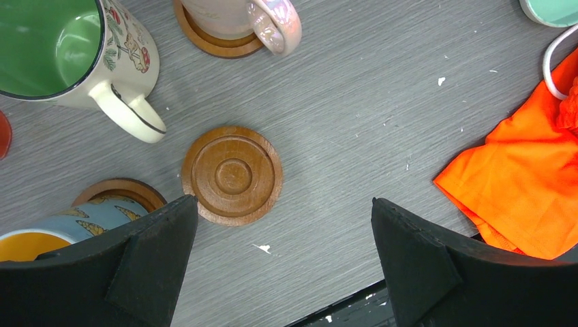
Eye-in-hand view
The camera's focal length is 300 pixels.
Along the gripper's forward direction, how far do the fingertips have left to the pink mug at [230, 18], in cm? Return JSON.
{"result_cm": 16.6}
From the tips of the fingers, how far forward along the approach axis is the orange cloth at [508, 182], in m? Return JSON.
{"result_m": 0.117}
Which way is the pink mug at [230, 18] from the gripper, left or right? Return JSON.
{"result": "left"}
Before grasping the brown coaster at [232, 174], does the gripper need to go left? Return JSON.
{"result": true}
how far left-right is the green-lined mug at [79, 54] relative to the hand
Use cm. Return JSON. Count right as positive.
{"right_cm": -20.5}
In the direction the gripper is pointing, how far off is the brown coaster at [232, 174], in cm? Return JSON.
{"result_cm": 11.7}
